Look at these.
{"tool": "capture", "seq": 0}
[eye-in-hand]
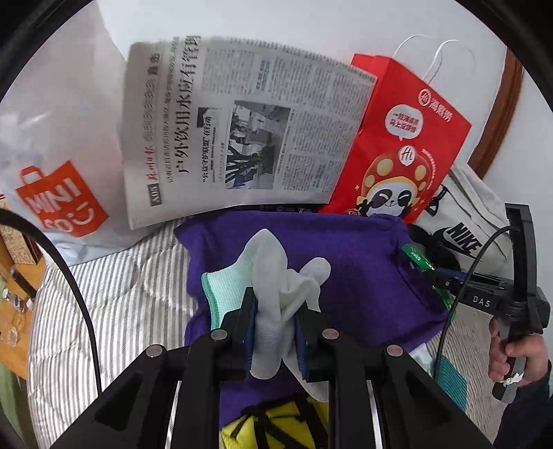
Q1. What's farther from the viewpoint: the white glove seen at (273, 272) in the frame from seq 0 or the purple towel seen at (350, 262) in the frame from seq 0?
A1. The purple towel, it's more distant.

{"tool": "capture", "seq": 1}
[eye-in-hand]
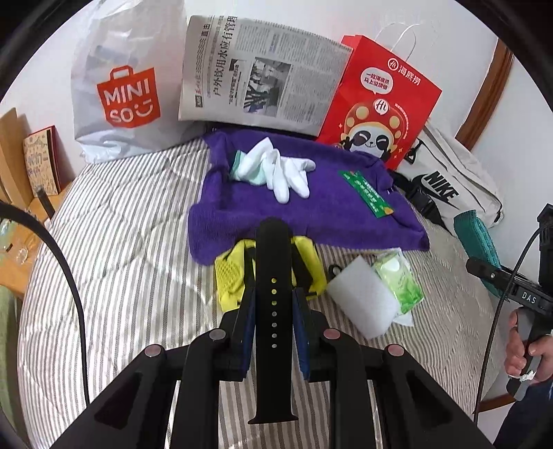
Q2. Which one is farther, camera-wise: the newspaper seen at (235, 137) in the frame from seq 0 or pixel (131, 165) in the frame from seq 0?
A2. I think the newspaper seen at (235, 137) in the frame from seq 0.

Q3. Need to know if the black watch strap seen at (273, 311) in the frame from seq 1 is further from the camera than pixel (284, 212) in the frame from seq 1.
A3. No

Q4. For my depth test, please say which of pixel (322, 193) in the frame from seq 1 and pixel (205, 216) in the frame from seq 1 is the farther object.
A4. Looks like pixel (322, 193) in the frame from seq 1.

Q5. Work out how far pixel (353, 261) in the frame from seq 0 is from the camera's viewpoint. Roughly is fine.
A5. 294 mm.

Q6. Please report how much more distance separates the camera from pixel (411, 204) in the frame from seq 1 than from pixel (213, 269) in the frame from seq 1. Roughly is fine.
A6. It's 208 mm farther away.

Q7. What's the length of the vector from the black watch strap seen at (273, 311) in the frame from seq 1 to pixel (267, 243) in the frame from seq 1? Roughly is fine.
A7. Straight line: 36 mm.

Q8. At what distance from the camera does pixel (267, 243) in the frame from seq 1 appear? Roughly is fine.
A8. Around 114 mm.

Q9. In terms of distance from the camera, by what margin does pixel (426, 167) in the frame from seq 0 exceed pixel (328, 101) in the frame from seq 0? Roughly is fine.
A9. Close to 76 mm.

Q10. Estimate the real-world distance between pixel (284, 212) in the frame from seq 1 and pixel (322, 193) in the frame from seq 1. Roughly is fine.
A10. It comes to 90 mm.

